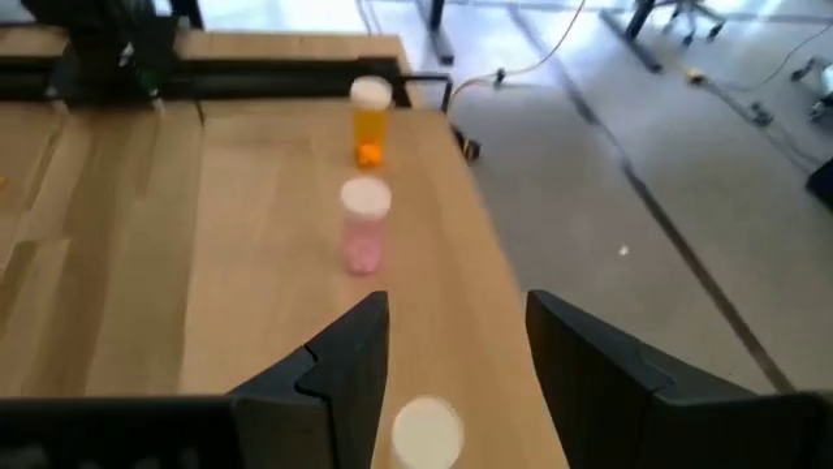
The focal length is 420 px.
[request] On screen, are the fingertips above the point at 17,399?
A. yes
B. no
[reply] A
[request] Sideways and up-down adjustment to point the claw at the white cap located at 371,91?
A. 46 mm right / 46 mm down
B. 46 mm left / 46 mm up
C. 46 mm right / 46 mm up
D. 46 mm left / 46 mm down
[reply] B
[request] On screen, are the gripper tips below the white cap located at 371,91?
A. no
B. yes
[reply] B
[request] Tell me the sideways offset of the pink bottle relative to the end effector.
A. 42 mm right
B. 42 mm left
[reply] B
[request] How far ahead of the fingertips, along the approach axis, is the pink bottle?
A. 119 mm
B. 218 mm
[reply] A
